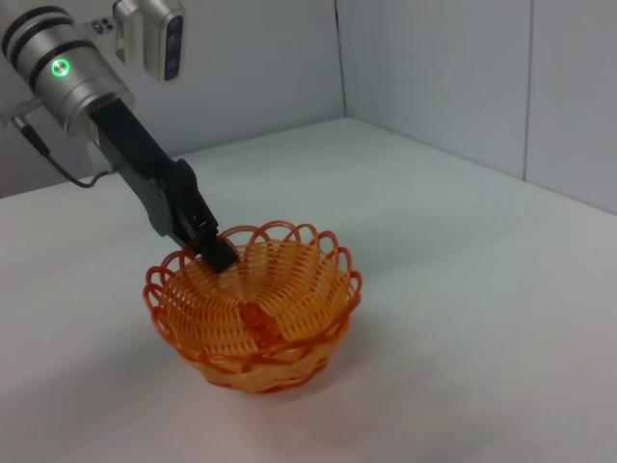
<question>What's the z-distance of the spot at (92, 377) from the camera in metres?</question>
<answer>0.393 metres</answer>
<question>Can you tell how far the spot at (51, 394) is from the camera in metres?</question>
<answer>0.381 metres</answer>
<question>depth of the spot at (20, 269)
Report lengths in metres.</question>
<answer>0.556 metres</answer>
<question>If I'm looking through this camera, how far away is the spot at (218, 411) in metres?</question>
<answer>0.348 metres</answer>
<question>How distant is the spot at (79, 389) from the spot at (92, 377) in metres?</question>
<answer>0.012 metres</answer>
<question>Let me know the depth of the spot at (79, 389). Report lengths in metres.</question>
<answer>0.382 metres</answer>
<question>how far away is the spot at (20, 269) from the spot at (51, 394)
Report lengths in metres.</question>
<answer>0.216 metres</answer>
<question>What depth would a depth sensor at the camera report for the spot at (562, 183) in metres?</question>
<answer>0.558 metres</answer>
